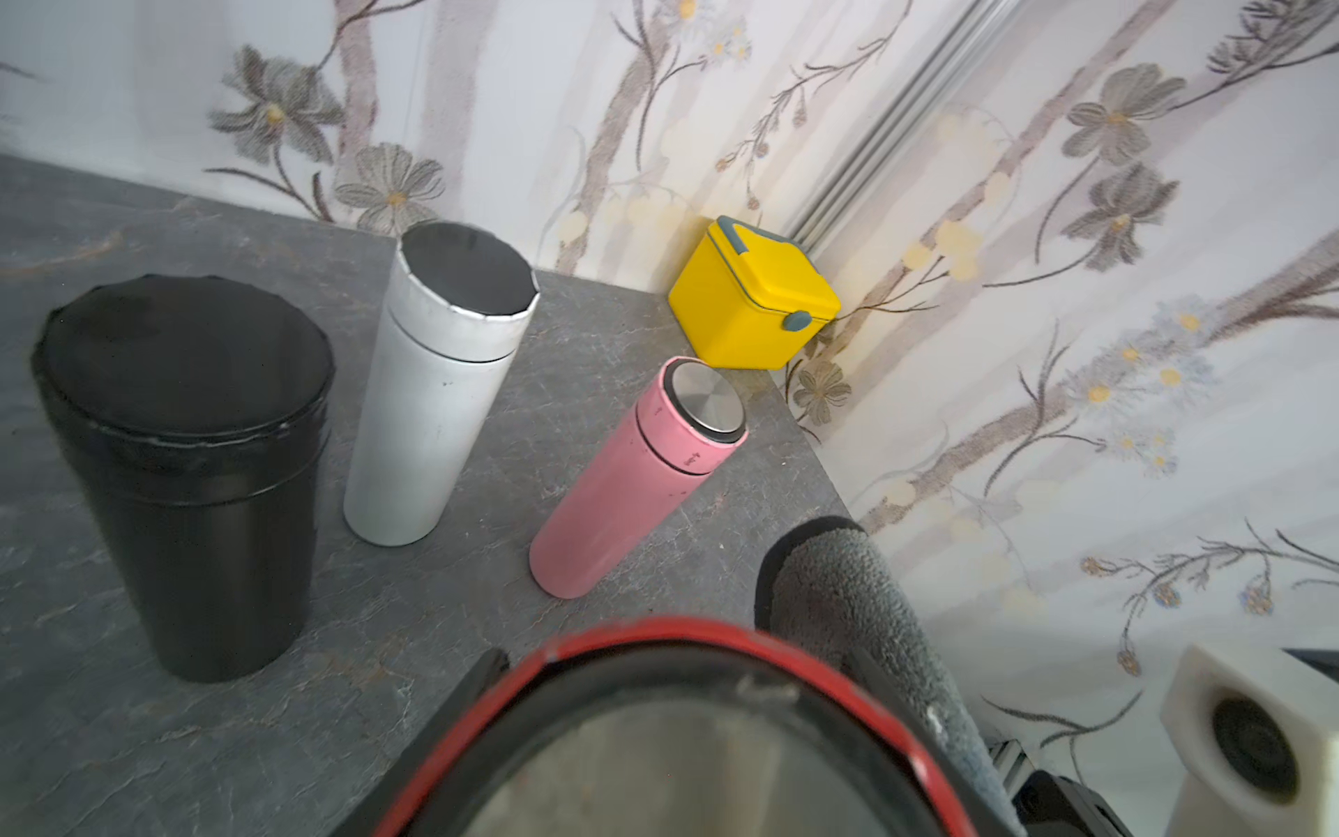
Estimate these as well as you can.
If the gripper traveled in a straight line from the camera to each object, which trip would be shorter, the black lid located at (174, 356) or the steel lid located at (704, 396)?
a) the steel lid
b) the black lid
b
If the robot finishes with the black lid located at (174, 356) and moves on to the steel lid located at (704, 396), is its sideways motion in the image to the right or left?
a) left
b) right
b
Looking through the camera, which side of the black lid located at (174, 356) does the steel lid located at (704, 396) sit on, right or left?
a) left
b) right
b
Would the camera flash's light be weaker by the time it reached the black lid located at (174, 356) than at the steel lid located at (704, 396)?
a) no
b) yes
a
